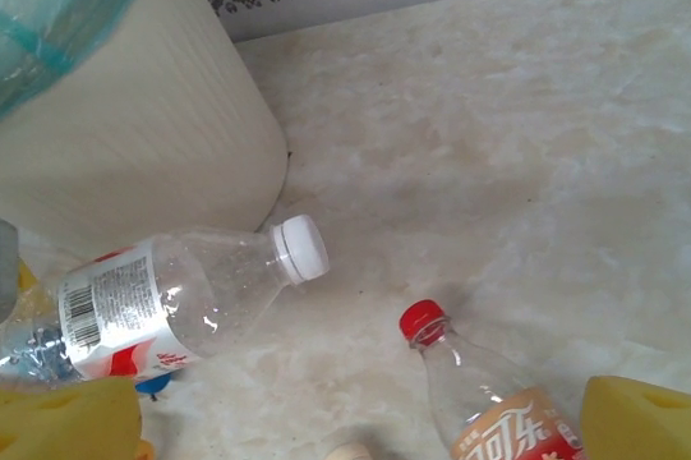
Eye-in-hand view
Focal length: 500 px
Input: The cream-white bin located at <157, 138> is the destination. Which way should the white cap located at <299, 244> be pushed: left or right?
Output: Left
Input: Moving left or right — which one takes the gripper away from the red-capped bottle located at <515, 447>?
Output: Left
Input: If the goal is to widen the gap to the red-capped bottle, should the gripper travel up or down in the image?
Output: Up
